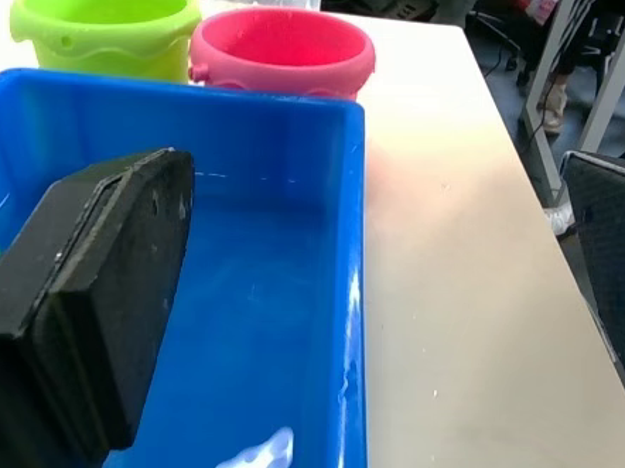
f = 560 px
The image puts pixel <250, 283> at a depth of 27.9 cm.
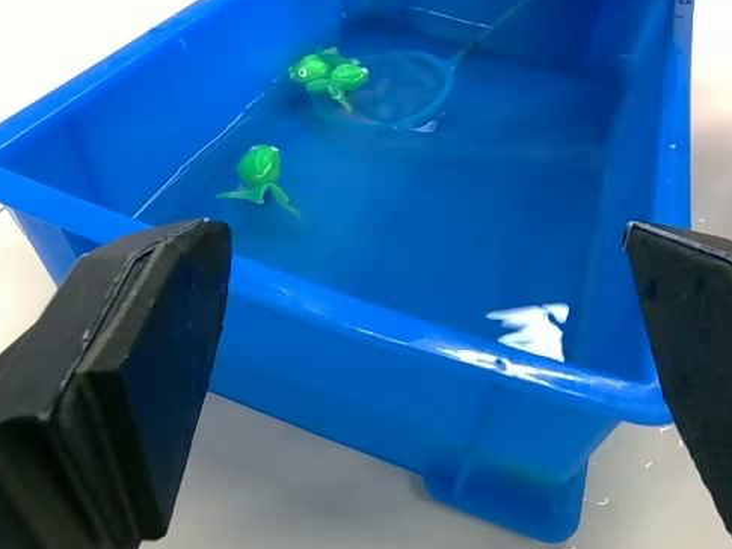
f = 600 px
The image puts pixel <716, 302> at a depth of 7.1 cm.
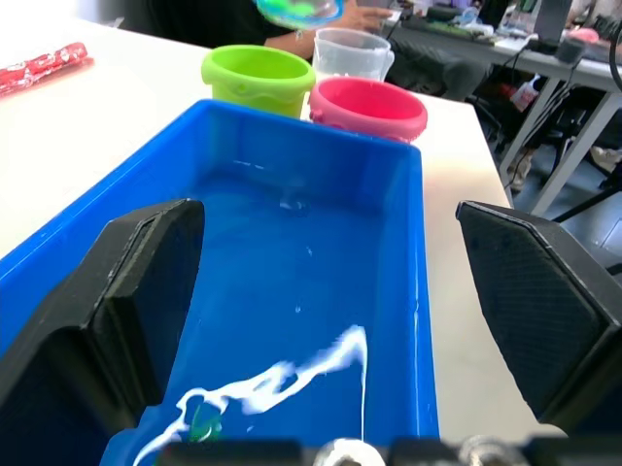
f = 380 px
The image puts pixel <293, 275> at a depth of 27.5 cm.
